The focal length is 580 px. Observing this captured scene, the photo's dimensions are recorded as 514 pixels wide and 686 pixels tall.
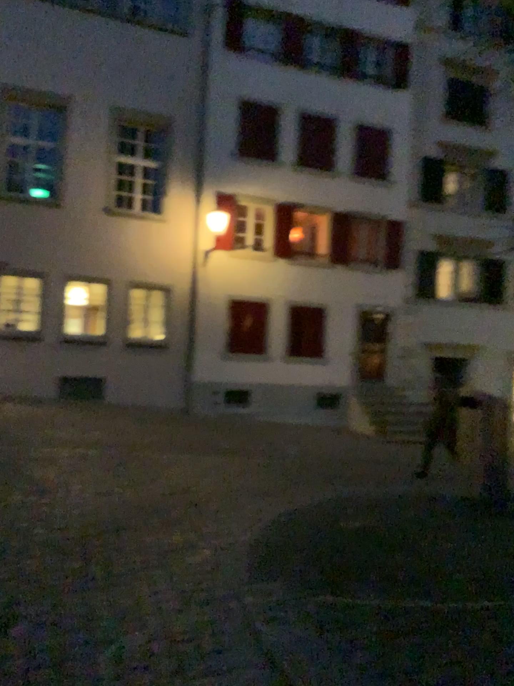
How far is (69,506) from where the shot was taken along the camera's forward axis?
15.1ft

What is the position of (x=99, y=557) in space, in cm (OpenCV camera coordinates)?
(-99, 140, 364)

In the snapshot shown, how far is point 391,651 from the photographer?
2.48 meters

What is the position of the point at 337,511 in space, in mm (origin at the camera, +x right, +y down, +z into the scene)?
(684, 1481, 4840)

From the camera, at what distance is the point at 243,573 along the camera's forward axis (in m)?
3.48

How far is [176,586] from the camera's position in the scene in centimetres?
328

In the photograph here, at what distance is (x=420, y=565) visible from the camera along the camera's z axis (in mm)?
3744

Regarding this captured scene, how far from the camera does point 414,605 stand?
119 inches

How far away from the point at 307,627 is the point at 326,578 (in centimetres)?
73

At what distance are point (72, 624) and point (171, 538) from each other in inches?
56.5

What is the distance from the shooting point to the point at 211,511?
485 centimetres

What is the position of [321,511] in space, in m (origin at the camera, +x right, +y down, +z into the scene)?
(0.54, 1.46, 4.77)

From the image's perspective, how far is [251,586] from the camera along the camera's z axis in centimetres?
324

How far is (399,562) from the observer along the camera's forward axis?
3.77 metres
